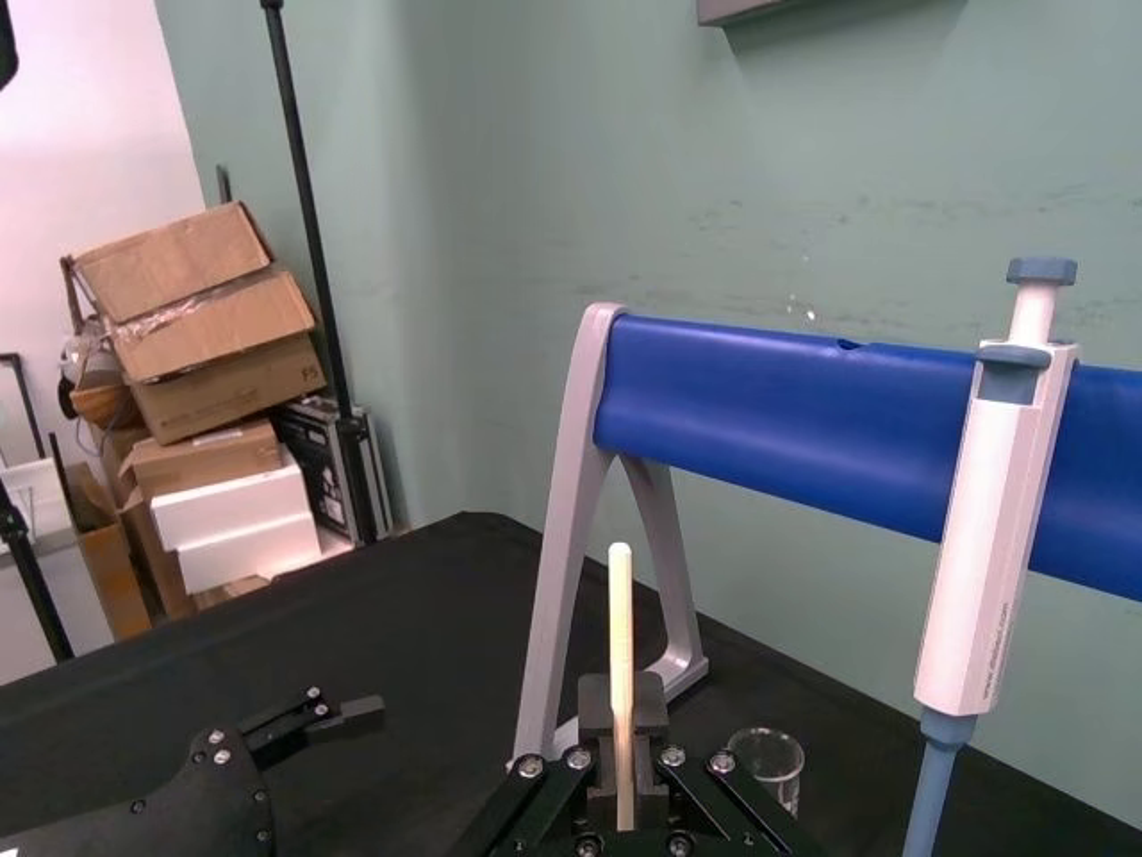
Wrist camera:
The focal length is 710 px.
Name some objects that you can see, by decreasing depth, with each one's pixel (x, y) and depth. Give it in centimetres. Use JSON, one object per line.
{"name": "brown cardboard box", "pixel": [102, 541], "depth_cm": 189.4}
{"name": "brown cardboard box", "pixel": [115, 445], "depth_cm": 181.7}
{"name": "brown cardboard box", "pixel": [204, 600], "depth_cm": 162.0}
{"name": "brown cardboard box", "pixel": [229, 390], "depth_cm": 161.9}
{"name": "white box", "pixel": [270, 550], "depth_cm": 161.2}
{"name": "brown cardboard box", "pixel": [247, 313], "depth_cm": 158.4}
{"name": "brown cardboard box", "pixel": [232, 452], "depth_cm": 157.2}
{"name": "brown cardboard box", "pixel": [136, 518], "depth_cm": 155.4}
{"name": "white box", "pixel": [182, 518], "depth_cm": 151.7}
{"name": "brown cardboard box", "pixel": [134, 275], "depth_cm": 147.4}
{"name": "white box", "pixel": [34, 488], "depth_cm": 114.2}
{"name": "black tripod stand", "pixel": [13, 527], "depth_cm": 85.4}

